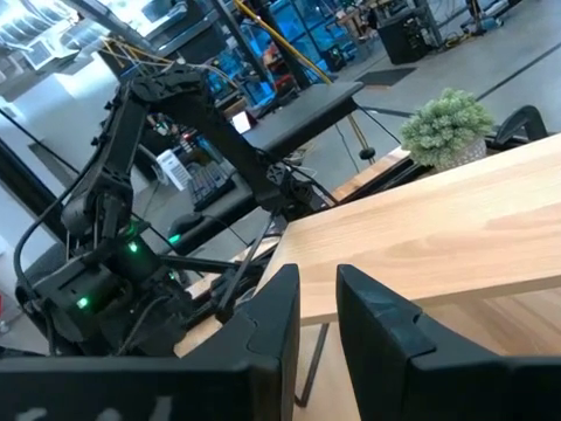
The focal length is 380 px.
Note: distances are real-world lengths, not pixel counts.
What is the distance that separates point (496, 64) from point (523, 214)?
360.8cm

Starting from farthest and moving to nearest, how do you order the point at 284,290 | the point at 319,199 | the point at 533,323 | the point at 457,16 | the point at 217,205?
the point at 457,16, the point at 217,205, the point at 319,199, the point at 533,323, the point at 284,290

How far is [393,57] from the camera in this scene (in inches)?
184.66

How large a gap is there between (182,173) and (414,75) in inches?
111.19

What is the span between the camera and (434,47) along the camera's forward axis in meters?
4.459

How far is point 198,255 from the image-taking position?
1.092 meters

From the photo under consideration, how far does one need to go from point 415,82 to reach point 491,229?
421.7 cm

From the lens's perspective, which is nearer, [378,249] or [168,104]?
[378,249]

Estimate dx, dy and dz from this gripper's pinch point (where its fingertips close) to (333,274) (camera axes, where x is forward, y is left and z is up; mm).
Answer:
(290, -44, -48)

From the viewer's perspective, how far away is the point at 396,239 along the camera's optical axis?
0.387 meters

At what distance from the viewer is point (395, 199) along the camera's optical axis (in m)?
0.452

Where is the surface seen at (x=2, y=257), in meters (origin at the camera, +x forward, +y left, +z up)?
(4.245, 3.110, -0.530)

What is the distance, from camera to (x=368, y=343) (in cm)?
7.6

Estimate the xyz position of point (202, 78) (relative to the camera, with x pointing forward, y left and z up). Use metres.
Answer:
(0.590, 0.121, 0.204)

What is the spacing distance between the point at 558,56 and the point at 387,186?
9.577ft

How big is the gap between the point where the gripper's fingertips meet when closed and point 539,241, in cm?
25.6

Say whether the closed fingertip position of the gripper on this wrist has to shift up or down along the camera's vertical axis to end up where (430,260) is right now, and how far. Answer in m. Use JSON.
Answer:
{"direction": "down", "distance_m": 0.025}

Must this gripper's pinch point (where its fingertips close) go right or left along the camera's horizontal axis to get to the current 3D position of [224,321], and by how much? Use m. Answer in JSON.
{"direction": "left", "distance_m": 0.075}

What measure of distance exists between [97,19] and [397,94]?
10.797 feet

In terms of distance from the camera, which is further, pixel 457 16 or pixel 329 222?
pixel 457 16

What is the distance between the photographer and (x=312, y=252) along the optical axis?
461 mm

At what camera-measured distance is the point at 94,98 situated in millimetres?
4867

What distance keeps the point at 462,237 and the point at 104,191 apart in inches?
14.94

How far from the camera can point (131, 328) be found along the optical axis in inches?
16.78

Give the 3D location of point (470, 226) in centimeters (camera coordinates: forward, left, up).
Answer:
(34.2, -17.3, -1.4)

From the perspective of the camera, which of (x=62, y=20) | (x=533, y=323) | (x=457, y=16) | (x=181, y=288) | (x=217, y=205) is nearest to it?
(x=533, y=323)
